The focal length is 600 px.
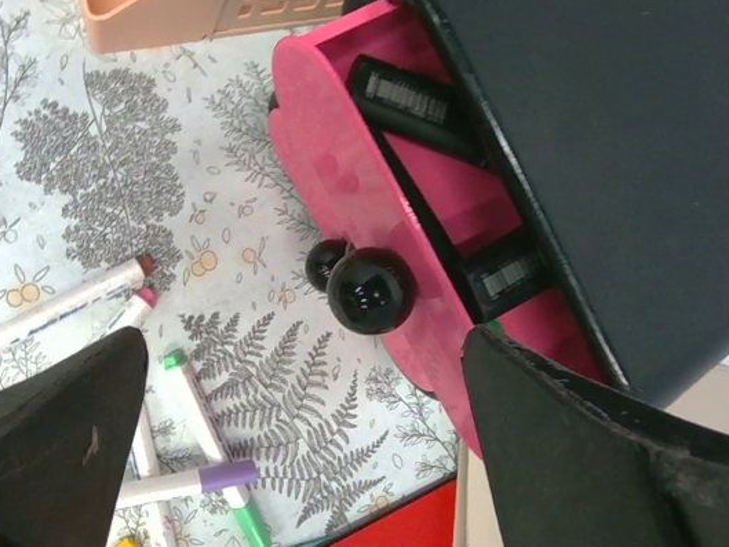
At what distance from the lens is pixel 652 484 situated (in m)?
0.072

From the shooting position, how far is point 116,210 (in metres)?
0.317

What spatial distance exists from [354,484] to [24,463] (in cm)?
30.1

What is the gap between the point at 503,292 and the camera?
220mm

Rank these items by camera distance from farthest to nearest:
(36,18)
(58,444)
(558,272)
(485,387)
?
(36,18), (558,272), (485,387), (58,444)

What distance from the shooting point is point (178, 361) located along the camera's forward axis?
12.44 inches

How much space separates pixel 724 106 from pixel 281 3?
22.0 cm

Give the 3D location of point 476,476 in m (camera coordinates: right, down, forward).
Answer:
(0.066, 0.122, 0.369)

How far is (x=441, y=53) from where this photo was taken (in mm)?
196

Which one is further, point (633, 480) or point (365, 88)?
point (365, 88)

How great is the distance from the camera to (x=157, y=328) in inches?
12.70

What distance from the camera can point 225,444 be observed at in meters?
0.334

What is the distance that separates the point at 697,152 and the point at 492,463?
16.0 centimetres

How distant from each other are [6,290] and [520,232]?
25.4 centimetres

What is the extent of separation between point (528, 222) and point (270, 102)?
0.668 feet

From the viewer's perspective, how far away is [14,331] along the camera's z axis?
28.5 cm

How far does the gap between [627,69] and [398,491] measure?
26.9cm

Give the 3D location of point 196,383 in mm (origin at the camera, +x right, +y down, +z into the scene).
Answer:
(-94, 61, 325)

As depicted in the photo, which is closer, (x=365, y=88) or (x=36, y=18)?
(x=365, y=88)

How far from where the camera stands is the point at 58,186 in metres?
0.306

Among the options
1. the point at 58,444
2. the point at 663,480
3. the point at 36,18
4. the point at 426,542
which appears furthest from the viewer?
the point at 426,542

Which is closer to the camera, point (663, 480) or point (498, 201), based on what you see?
point (663, 480)

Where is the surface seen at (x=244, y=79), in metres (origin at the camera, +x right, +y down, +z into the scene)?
(-0.072, -0.116, 0.349)
